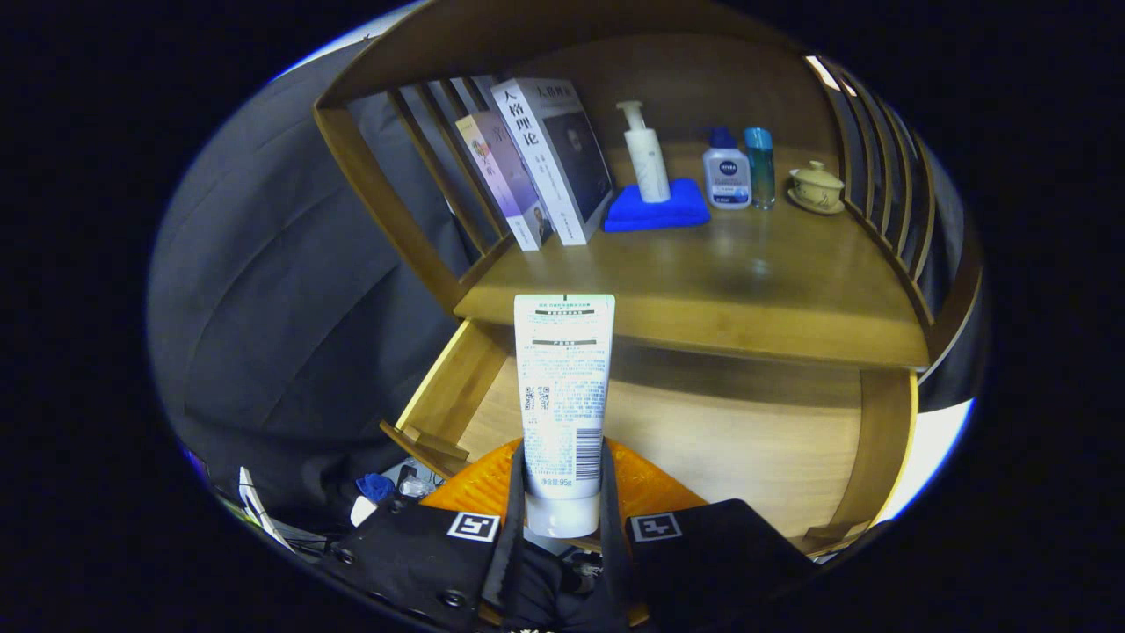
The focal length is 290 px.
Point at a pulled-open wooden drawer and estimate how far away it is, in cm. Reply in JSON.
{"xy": [729, 440], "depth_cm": 23.2}
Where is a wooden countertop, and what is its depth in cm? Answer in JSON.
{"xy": [729, 272], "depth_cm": 24.3}
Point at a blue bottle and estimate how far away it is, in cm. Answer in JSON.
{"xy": [759, 165], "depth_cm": 24.4}
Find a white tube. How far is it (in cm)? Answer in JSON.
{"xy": [562, 387], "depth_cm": 10.6}
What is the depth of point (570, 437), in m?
0.108
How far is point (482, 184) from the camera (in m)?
0.343
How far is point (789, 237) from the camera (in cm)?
24.6
